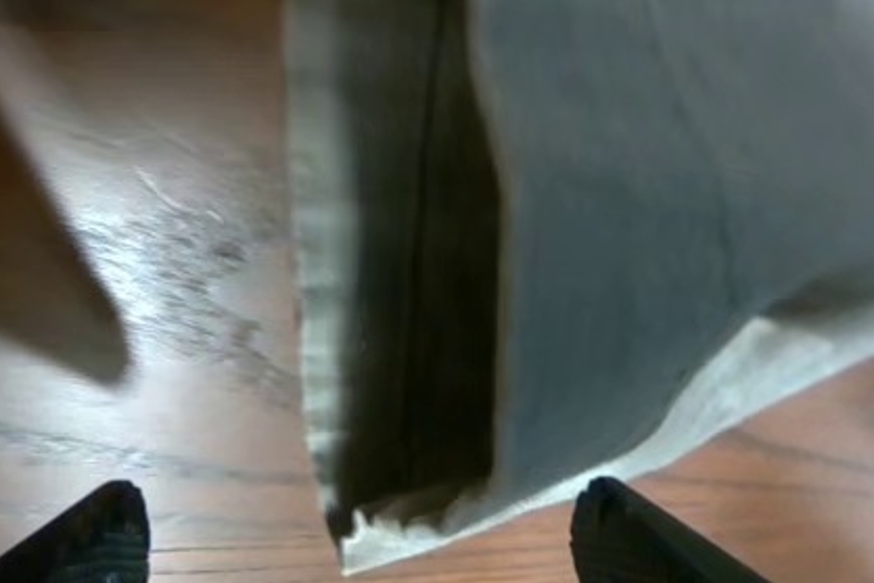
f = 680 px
**The fabric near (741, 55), relative to the gripper: left side or right side?**
right

**In the camera on the hand, the fabric is how much up or down from the gripper center line, in mm? Digits only. Positive means up.**
+56

**How far forward, along the gripper's axis, is the fabric from the tips of the jaws, in mm? Digits only.**
41

